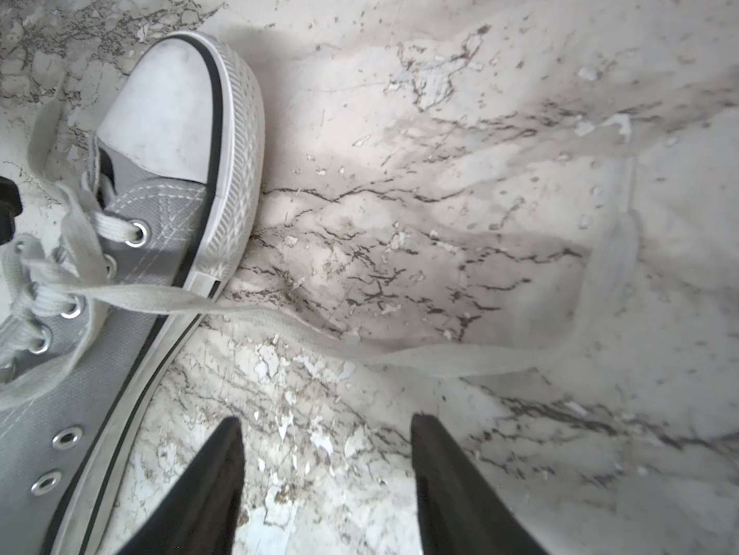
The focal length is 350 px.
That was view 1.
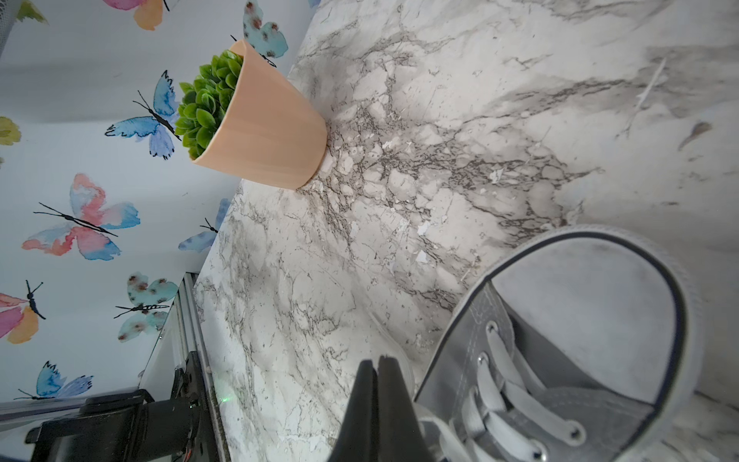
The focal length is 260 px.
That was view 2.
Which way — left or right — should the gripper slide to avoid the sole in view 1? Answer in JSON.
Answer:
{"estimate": "right"}
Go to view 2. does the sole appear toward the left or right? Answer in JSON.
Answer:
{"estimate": "right"}
